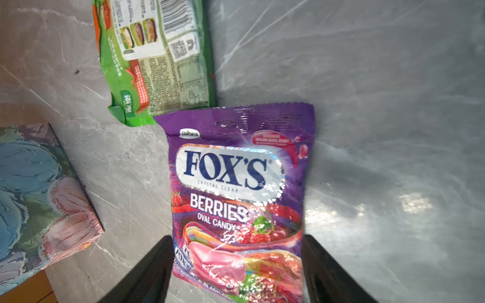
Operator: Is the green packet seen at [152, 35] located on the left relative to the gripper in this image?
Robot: Yes.
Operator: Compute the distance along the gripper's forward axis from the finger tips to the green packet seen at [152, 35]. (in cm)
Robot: 10.9 centimetres from the fingertips.
